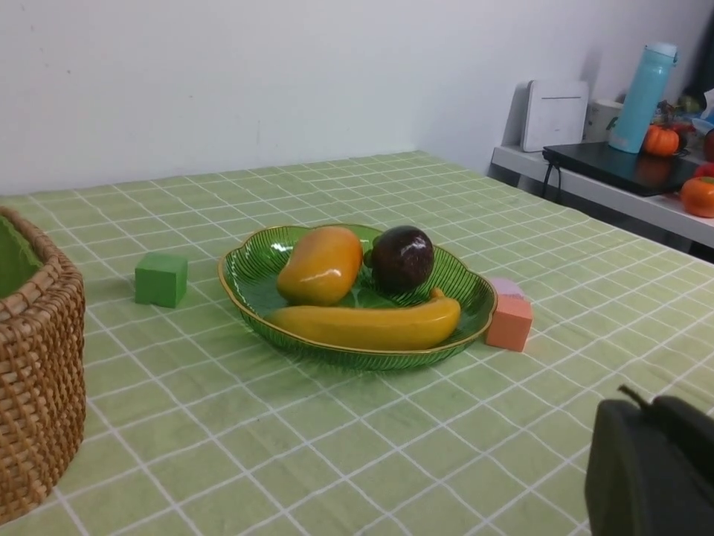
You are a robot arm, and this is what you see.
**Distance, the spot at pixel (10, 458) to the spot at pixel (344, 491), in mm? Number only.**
196

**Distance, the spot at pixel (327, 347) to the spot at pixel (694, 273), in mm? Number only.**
601

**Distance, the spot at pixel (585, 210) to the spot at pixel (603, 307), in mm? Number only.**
616

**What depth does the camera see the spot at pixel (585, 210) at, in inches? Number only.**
51.9

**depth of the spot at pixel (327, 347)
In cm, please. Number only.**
51.6

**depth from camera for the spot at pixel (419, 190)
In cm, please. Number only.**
104.1

